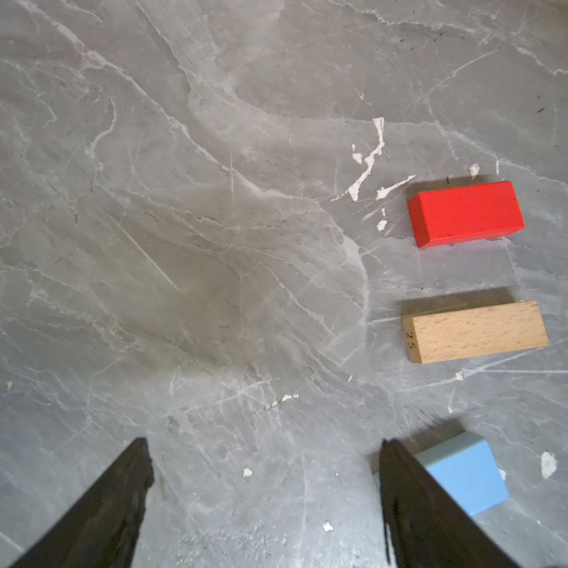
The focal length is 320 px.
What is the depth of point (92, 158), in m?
0.202
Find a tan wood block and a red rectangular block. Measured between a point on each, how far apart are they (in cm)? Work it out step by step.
Tan wood block: pixel (465, 334), depth ≈ 17.5 cm
Red rectangular block: pixel (465, 212), depth ≈ 18.9 cm
Gap across the image ≈ 6.6 cm
Depth gap = 18.9 − 17.5 = 1.4 cm
Distance = √(gap across the image² + depth gap²) = √(6.6² + 1.4²) = 6.7 cm
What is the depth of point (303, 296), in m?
0.190
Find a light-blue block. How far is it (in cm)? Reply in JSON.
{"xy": [459, 462], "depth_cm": 16.2}
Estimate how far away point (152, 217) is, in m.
0.196
